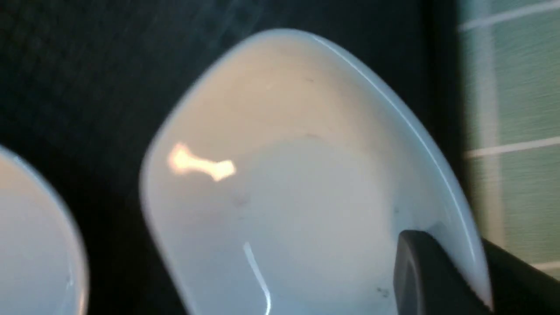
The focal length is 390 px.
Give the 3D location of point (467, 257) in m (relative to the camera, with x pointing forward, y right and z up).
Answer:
(0.100, 0.047, -0.024)

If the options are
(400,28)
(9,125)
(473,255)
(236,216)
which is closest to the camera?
(473,255)

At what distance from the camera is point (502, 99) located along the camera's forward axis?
0.143 m

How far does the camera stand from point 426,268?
0.314 feet

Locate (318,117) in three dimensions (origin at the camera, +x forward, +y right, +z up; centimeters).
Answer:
(15.3, 1.4, 1.7)

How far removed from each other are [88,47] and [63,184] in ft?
0.216

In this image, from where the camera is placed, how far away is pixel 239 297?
169 millimetres

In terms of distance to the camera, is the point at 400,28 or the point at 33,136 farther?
the point at 33,136

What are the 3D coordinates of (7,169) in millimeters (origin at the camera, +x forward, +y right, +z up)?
(173, -119, -3)

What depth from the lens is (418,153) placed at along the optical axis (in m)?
0.146

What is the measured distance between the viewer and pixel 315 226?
0.159 m

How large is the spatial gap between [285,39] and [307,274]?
0.311 feet

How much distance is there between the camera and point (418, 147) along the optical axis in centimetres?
14.6

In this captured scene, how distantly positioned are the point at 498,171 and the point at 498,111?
2.2 cm

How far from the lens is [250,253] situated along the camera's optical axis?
16.7 cm

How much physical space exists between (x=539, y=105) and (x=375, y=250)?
0.079m

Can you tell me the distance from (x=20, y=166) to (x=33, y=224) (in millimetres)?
34

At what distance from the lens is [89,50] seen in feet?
0.579

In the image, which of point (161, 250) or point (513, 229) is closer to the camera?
point (513, 229)

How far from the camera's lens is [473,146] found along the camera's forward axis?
0.482 feet

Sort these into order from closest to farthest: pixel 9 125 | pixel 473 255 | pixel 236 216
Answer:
pixel 473 255 < pixel 236 216 < pixel 9 125

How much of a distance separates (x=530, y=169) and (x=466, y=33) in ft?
0.181

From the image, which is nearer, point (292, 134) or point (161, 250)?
point (292, 134)
